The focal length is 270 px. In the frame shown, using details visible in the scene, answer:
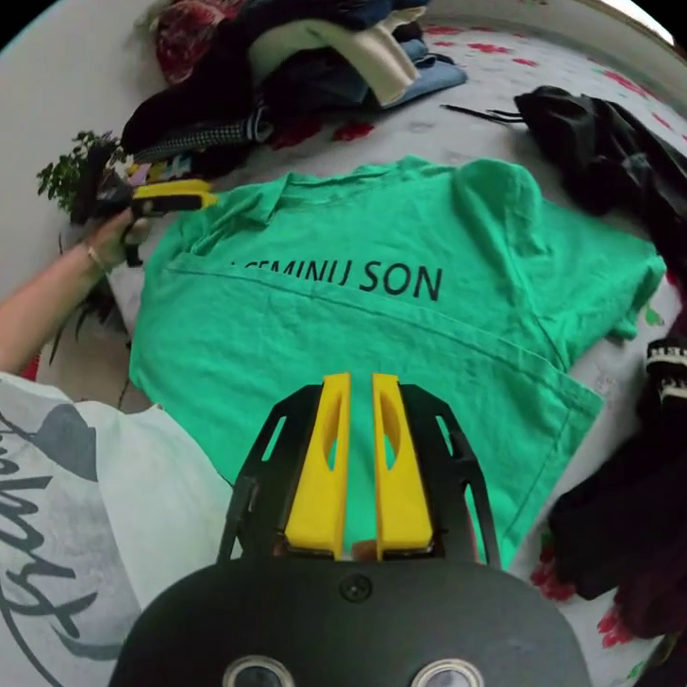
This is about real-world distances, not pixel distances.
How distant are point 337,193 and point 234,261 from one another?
0.754 ft

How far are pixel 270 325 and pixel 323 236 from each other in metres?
0.17

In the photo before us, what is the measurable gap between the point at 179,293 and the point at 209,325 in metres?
0.15

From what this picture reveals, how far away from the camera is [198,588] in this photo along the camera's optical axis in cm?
3.5

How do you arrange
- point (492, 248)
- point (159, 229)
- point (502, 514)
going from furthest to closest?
point (159, 229), point (492, 248), point (502, 514)

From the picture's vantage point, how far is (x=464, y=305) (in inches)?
12.70

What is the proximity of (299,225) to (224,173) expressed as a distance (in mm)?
427

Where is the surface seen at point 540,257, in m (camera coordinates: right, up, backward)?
(0.266, 0.128, -0.302)

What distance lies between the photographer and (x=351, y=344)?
0.35 metres

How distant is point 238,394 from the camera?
379 mm

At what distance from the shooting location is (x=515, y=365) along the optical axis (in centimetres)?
26.8

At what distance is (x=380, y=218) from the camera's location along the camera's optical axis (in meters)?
0.41

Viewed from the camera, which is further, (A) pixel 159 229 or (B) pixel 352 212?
(A) pixel 159 229

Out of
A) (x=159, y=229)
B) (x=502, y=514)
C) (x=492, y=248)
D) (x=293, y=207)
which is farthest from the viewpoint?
(x=159, y=229)

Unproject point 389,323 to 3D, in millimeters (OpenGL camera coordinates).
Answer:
(59, 27, -345)

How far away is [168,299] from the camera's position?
0.52m

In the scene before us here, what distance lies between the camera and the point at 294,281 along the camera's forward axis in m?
0.42

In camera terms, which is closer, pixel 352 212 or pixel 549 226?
pixel 549 226

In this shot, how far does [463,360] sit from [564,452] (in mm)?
167

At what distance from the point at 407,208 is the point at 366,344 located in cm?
23.9

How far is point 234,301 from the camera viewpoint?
0.45 m

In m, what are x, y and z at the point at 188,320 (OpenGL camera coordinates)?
(-0.301, 0.053, -0.474)
